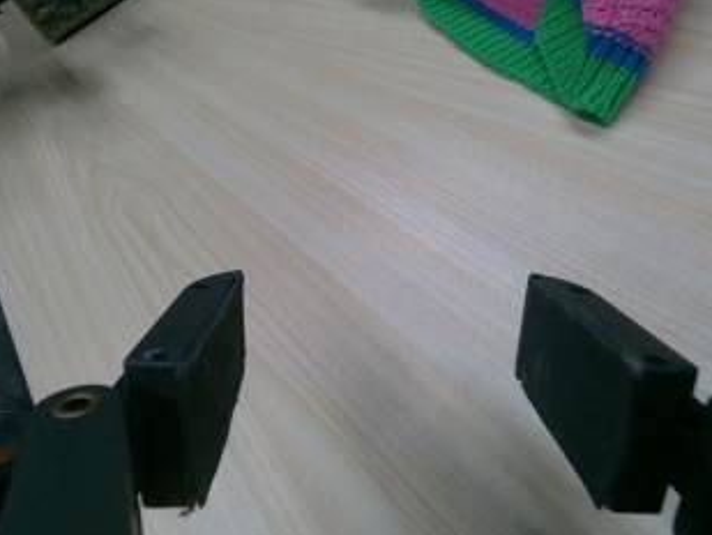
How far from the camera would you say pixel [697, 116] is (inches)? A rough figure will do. Roughly 6 in.
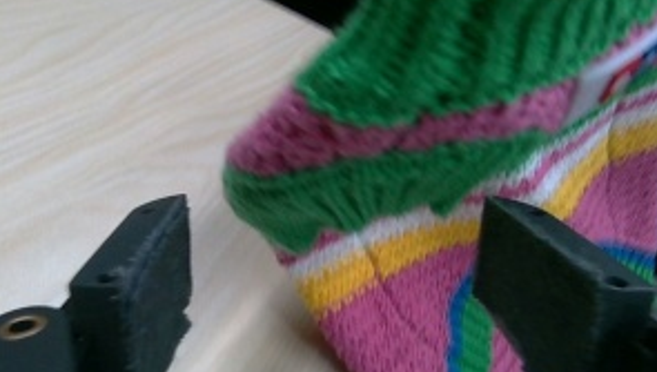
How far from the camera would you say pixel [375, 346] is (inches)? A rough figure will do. Roughly 6 in.
